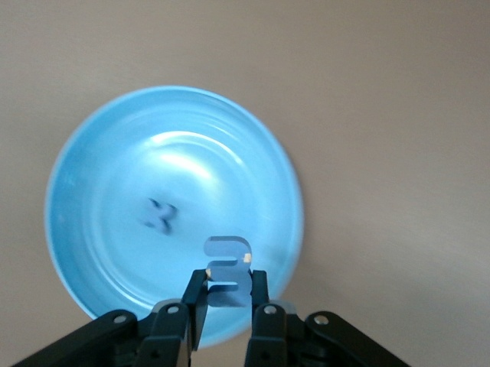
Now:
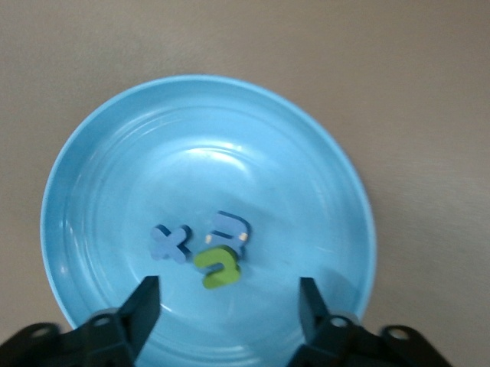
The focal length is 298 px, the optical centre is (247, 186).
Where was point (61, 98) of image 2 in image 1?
[72, 108]
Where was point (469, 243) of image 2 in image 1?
[379, 210]
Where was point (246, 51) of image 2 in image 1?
[209, 74]
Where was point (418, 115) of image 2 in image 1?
[332, 116]
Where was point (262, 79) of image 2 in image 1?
[221, 92]
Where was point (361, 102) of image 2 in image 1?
[292, 108]
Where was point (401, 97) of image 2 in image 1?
[319, 104]
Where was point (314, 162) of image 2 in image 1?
[257, 147]
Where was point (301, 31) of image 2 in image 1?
[247, 60]
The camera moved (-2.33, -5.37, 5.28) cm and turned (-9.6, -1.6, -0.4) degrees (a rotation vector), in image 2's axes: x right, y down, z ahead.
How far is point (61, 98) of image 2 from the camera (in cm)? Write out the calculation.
In image 1: (72, 108)
Lens distortion: small
With the camera's turn undone = (72, 108) rotated by (9.6, 1.6, 0.4) degrees = (74, 52)
Disparity in y = 52 - 98 = -46 px
Pixels from centre = 52 - 186 = -134 px
Depth = (focal length × move down - pixels from centre × move ahead) / disparity = (298 × (-5.37) - (-134) × 5.28) / (-46) = (-1600.26 - (-707.52)) / (-46) = -892.74 / (-46) = 19.4 cm
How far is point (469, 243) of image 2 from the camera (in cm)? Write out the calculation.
In image 1: (379, 210)
Lens distortion: small
With the camera's turn undone = (379, 210) rotated by (9.6, 1.6, 0.4) degrees = (389, 161)
Disparity in y = 161 - 243 = -82 px
Pixels from centre = 161 - 186 = -25 px
Depth = (focal length × move down - pixels from centre × move ahead) / disparity = (298 × (-5.37) - (-25) × 5.28) / (-82) = (-1600.26 - (-132)) / (-82) = -1468.26 / (-82) = 17.9 cm
